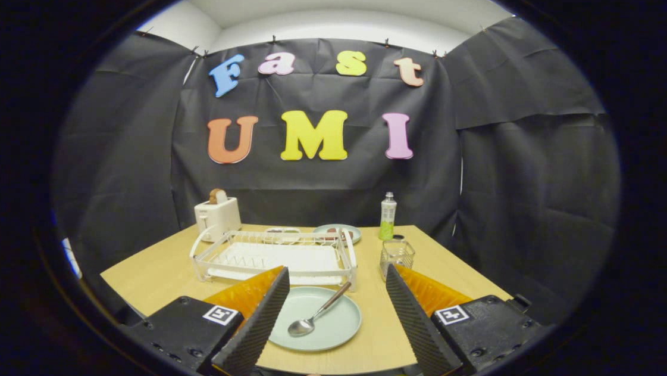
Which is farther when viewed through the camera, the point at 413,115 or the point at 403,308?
the point at 413,115

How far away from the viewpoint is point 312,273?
37.2 centimetres

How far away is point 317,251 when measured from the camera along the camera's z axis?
591 millimetres

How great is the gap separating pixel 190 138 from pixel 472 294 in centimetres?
147.1

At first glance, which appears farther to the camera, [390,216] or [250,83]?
[250,83]

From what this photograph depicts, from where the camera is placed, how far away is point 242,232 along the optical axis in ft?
1.954

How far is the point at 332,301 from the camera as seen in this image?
31.1cm

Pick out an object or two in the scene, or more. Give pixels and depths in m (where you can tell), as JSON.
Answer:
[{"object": "wooden table", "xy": [156, 272]}, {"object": "white toaster", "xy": [217, 216], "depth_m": 0.610}, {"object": "pale green plate", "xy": [325, 325], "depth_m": 0.262}, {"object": "bottle", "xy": [388, 216], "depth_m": 0.720}, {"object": "white dish rack", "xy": [277, 259], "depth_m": 0.520}, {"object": "small wire basket", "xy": [397, 257]}]

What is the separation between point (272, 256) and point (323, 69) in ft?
3.631

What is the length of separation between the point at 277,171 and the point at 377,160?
52.1 centimetres

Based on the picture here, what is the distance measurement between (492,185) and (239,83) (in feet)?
5.033

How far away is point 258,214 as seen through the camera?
0.978 metres

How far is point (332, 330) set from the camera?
246 mm

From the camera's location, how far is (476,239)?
771mm

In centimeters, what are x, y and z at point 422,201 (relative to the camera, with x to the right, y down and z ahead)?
(49.3, 8.5, 98.8)

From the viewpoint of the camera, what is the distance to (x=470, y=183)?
0.859 m

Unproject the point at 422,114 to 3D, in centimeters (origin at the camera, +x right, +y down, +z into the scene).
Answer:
(49.6, -48.1, 92.9)

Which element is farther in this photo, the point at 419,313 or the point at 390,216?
the point at 390,216
